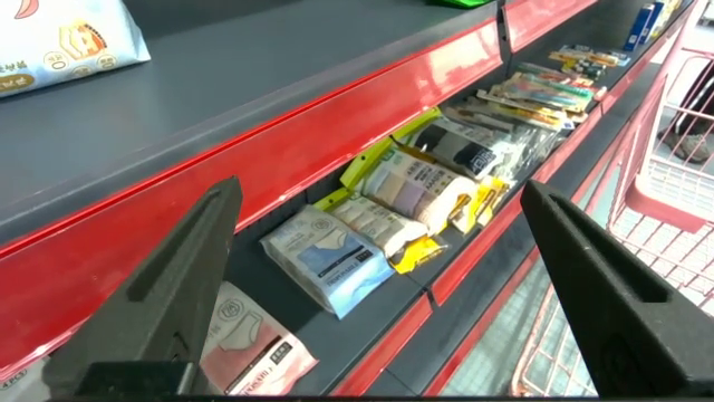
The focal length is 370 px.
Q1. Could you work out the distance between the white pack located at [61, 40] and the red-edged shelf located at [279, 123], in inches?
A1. Best guess: 4.9 in.

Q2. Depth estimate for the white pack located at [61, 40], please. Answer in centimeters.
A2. 19.3 cm from the camera.

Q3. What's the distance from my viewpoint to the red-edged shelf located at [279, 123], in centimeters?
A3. It's about 18.7 cm away.

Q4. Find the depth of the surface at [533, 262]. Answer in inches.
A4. 45.0 in from the camera.

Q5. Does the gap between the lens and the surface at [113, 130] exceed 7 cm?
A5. Yes

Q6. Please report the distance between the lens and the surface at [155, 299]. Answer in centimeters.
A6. That's 8.3 cm.

